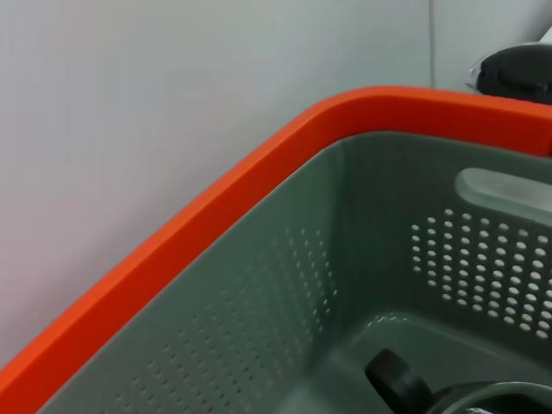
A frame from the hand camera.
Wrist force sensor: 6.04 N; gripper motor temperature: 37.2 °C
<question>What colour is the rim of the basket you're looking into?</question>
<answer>The rim is a bright orange-red.</answer>
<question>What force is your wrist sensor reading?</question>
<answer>6.04 N.</answer>
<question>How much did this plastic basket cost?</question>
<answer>I can't tell that from the image.</answer>
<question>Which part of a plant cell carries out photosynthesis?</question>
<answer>The chloroplast.</answer>
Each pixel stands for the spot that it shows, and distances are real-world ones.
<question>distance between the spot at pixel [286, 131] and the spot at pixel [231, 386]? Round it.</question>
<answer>roughly 6 inches</answer>
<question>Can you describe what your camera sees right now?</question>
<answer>I'm looking down into a plastic basket with small holes in its sides and a slot-shaped handle. A dark object sits inside it near the bottom of the view, and another dark object is partly visible beyond the basket at the upper right. The surroundings are plain and pale.</answer>
